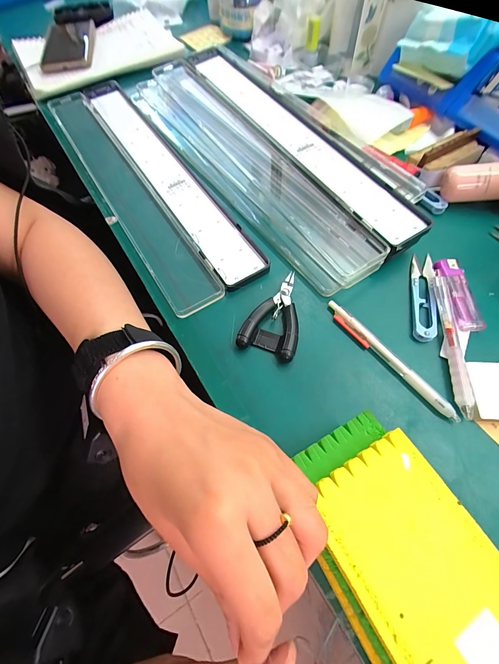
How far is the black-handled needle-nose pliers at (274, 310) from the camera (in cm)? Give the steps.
Opposite edges: (290, 271), (290, 362)
Actual size parallel to the image plane ≈ 8.7 cm
Size in the image = 362 - 271 = 91 px
Focal length ≈ 300 px
Distance = focal length * actual size / size in the image = 300 * 8.7 / 91 = 28.7 cm
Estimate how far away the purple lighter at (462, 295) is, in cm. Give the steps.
Opposite edges: (444, 259), (474, 331)
Actual size parallel to the image plane ≈ 7.7 cm
Size in the image = sqrt((474 - 444)^2 + (331 - 259)^2) = 78 px
Distance = focal length * actual size / size in the image = 300 * 7.7 / 78 = 29.6 cm
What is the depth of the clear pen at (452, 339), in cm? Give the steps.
Opposite edges: (435, 275), (470, 420)
Actual size parallel to the image plane ≈ 13.4 cm
Size in the image = sqrt((470 - 435)^2 + (420 - 275)^2) = 149 px
Distance = focal length * actual size / size in the image = 300 * 13.4 / 149 = 27.0 cm
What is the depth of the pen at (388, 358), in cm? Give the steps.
Opposite edges: (328, 303), (459, 421)
Actual size parallel to the image plane ≈ 15.7 cm
Size in the image = sqrt((459 - 328)^2 + (421 - 303)^2) = 176 px
Distance = focal length * actual size / size in the image = 300 * 15.7 / 176 = 26.8 cm
